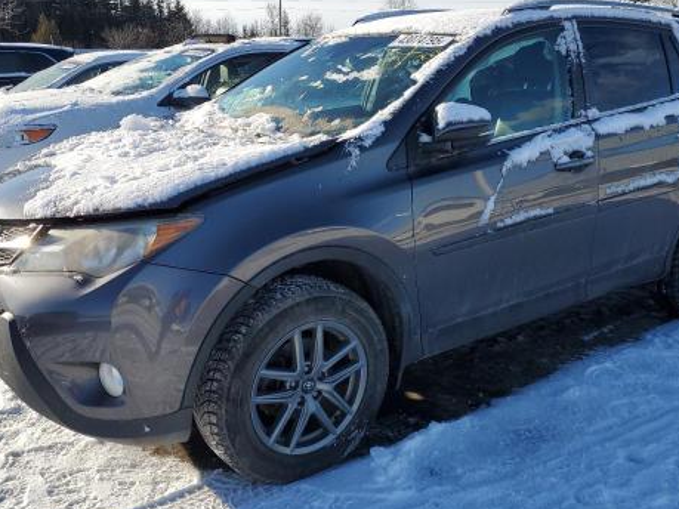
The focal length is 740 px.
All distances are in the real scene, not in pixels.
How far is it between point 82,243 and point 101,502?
0.98 m

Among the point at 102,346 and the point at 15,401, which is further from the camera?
the point at 15,401

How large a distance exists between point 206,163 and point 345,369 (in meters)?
0.98

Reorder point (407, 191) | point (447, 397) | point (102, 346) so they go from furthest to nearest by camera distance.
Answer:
point (447, 397) > point (407, 191) > point (102, 346)

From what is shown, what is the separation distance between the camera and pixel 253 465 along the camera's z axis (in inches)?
109

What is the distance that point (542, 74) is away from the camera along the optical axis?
3.59m

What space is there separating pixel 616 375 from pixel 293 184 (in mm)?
2026

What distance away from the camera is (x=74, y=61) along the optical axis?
9842 mm

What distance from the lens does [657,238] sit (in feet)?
13.5

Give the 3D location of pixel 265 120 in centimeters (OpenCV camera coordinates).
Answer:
(-35, -64, 357)

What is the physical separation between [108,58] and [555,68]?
762 centimetres

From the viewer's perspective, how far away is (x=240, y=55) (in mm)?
7917

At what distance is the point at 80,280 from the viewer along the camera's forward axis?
257cm

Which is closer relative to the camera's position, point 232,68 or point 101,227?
point 101,227

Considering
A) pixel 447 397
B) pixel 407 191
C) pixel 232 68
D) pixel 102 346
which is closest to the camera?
pixel 102 346

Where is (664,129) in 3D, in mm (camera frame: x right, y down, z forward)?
(1791, -688, 3996)

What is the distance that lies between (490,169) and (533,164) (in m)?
0.28

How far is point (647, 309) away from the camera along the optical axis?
4724mm

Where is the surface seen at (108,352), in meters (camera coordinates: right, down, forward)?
(-0.78, 0.33, 2.53)

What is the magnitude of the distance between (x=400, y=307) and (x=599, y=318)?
2.07 meters

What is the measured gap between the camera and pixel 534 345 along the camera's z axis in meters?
4.18

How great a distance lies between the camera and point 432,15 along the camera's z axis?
154 inches
